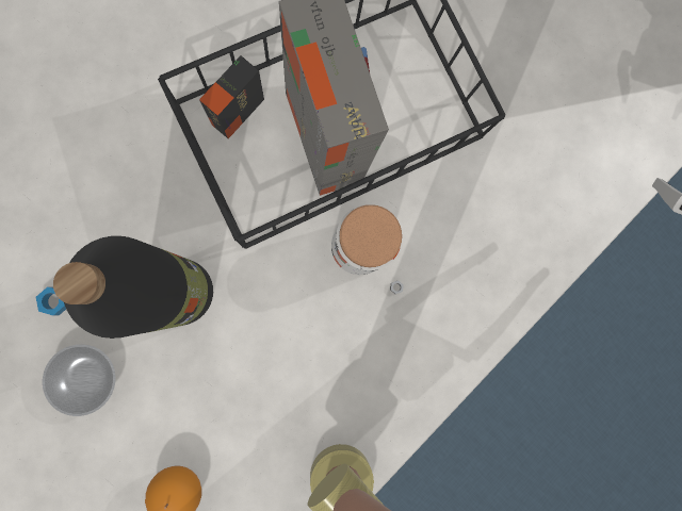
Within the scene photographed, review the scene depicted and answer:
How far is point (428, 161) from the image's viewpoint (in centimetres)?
70.5

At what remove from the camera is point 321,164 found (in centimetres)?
56.8

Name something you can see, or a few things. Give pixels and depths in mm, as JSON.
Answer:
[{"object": "box", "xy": [329, 92], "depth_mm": 484}, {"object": "nut", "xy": [45, 305], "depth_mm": 648}, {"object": "jar", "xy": [367, 240], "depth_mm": 574}, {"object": "bowl", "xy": [79, 380], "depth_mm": 648}]

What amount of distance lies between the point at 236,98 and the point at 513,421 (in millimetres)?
1159

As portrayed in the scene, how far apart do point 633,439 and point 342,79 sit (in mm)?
1390

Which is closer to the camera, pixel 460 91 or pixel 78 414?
pixel 78 414

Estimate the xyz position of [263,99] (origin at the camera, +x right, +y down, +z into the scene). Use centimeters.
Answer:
(-10.5, -21.2, 70.0)

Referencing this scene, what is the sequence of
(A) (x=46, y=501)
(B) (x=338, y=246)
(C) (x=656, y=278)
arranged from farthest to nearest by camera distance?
(C) (x=656, y=278)
(A) (x=46, y=501)
(B) (x=338, y=246)

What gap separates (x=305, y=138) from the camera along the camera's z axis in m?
0.64

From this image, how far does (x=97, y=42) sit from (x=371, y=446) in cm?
65.2

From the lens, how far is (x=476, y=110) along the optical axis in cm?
72.5

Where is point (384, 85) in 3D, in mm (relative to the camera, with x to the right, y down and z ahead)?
(60, -237, 718)

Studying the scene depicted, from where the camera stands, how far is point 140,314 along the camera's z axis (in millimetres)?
424

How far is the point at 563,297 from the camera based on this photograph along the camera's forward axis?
1427 millimetres

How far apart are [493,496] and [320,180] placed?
112.3cm

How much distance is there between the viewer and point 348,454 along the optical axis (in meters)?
0.64

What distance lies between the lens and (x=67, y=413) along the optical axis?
622mm

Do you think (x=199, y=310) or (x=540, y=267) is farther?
(x=540, y=267)
